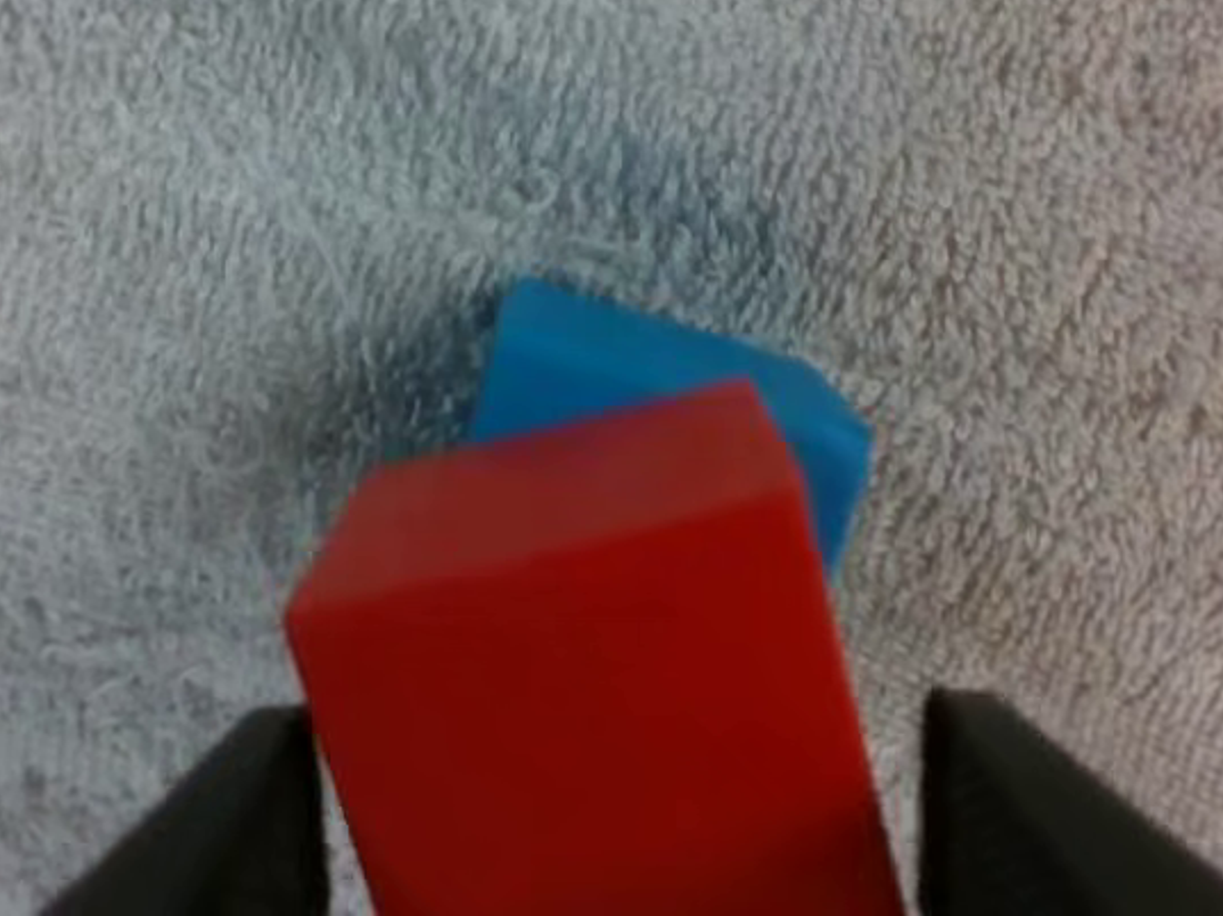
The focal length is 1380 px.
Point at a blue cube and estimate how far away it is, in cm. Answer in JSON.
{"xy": [572, 356], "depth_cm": 13.9}
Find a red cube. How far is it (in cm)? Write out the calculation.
Position in the image: (563, 632)
Opposite edges: (332, 765), (836, 643)
Apparent span = sqrt((836 - 332)^2 + (765 - 643)^2) = 519 px
Physical span: about 4.0 cm
Depth = focal length * physical span / apparent span = 1380 * 4.0 / 519 = 10.6 cm
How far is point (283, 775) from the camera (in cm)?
10.9
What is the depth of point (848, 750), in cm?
10.8
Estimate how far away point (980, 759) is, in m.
0.10
